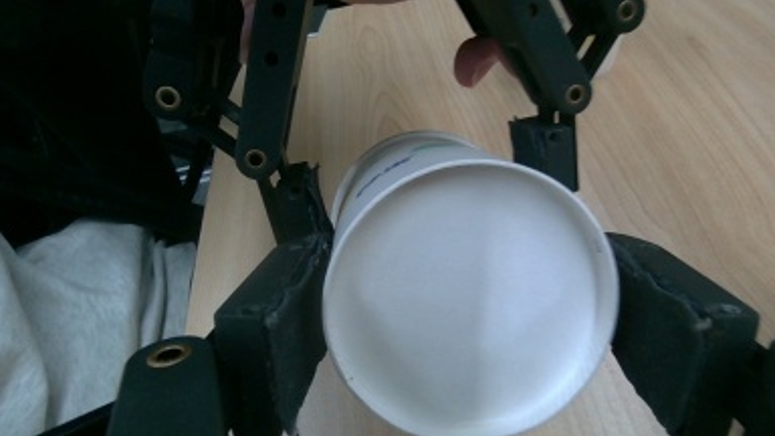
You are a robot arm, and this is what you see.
Width-wise, the white paper cup comes in at 2.1 inches.
